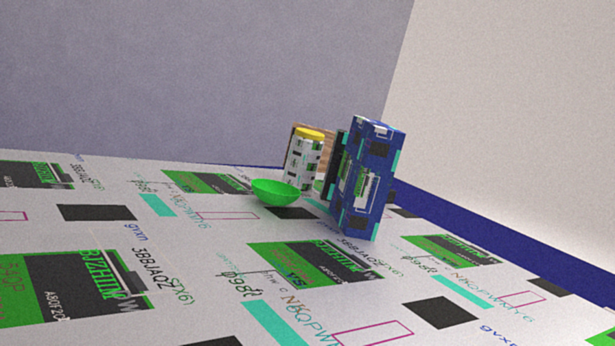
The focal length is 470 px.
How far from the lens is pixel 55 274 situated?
53.0 cm

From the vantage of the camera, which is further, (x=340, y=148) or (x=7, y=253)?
(x=340, y=148)

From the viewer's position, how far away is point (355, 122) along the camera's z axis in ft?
3.250

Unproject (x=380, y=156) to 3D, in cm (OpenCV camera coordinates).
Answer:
(13.6, -3.1, 87.7)

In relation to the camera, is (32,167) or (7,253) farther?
(32,167)

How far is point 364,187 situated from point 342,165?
14.4 centimetres

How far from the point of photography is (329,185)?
3.669ft

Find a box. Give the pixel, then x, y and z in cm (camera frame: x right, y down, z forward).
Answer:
[333, 165], at (6.2, -1.9, 110.8)

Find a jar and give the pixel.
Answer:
[303, 158]

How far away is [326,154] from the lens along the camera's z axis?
2.776 metres

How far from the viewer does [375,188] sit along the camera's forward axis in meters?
0.892

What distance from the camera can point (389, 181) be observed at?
0.893m

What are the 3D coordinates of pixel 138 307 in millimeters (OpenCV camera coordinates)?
(-182, 145, 509)

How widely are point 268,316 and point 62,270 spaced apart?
243 mm

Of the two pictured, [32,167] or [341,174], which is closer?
[32,167]

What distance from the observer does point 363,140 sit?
3.005 feet

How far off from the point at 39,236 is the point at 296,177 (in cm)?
63.0

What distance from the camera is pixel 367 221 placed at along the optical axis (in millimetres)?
907

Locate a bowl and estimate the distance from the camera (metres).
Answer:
[276, 189], 1.053 metres

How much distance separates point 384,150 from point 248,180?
1.270ft
